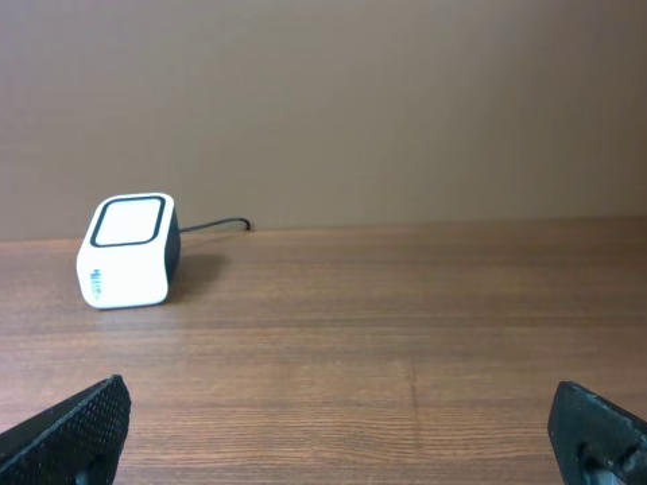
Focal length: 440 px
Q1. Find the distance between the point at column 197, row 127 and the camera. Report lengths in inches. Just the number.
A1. 22.8

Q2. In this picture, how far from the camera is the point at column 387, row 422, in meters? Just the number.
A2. 0.315

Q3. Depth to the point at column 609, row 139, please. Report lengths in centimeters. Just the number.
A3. 57.0

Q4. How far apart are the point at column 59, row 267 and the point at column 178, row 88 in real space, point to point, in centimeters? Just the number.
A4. 27.5

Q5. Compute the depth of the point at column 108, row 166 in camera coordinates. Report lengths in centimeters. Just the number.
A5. 60.7

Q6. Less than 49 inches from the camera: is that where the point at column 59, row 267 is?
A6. Yes

